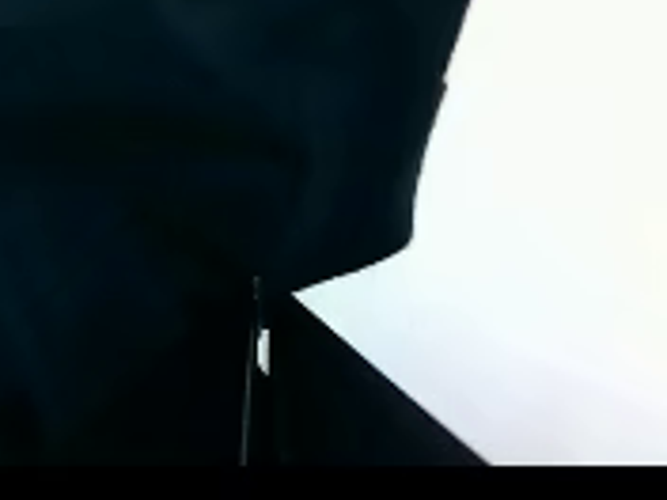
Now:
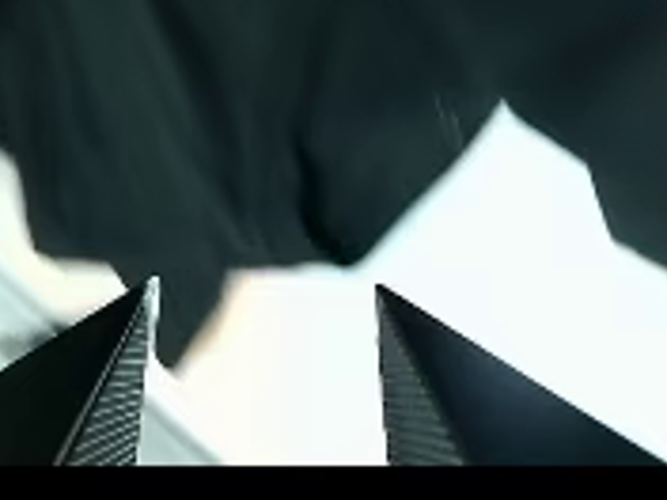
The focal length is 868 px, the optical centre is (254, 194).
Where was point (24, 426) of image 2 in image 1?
on the gripper
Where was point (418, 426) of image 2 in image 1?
on the gripper
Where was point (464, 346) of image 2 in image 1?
on the gripper
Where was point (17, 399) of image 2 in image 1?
on the gripper
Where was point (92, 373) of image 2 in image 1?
on the gripper
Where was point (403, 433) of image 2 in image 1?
on the gripper
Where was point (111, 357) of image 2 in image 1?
on the gripper
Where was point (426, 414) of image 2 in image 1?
on the gripper
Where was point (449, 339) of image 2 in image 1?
on the gripper
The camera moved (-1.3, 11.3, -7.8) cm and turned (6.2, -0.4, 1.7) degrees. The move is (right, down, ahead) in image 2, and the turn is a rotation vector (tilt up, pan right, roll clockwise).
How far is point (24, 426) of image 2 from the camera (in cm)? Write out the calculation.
Same point in image 1: it moves with the camera, so can't triangulate
Depth ≈ 10.7 cm
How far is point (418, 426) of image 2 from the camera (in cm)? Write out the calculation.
Same point in image 1: it moves with the camera, so can't triangulate
Depth ≈ 13.6 cm
